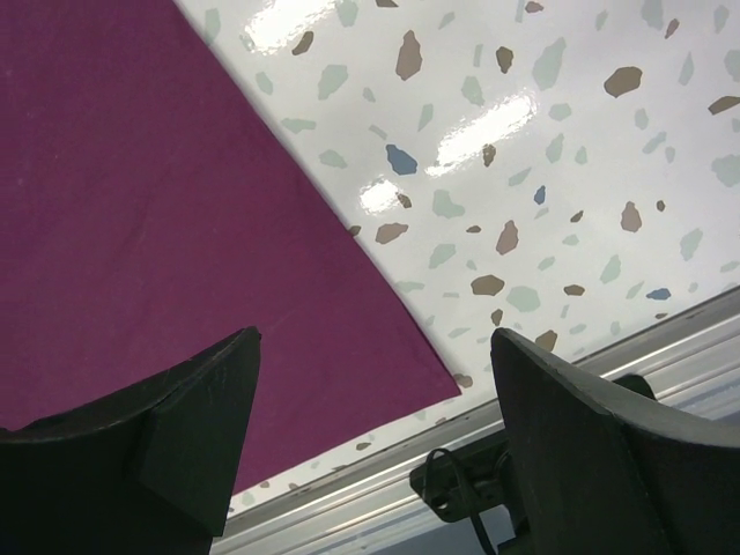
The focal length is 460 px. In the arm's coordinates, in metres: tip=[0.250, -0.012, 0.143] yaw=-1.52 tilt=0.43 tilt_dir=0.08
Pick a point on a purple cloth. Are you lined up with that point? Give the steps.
Purple cloth: at (165, 228)
Going straight down, the gripper lands at: (380, 215)
Error right in the image ≈ -0.130 m
Error up in the image ≈ -0.007 m
Image right, in the arm's axes = (cos(yaw), sin(yaw)) = (cos(-1.52), sin(-1.52)) = (0.051, -0.999)
Image up, in the arm's axes = (-sin(yaw), cos(yaw)) = (0.999, 0.051)
Move = error right × image right + error up × image up = -0.130 × (0.051, -0.999) + (-0.007) × (0.999, 0.051) = (-0.014, 0.130) m
Goal = tip + move = (0.250, -0.012) + (-0.014, 0.130) = (0.236, 0.118) m
Length of the move = √((-0.014)² + 0.130²) = 0.131 m
Lined up (within 0.02 m)? 0.131 ≥ 0.02, so no
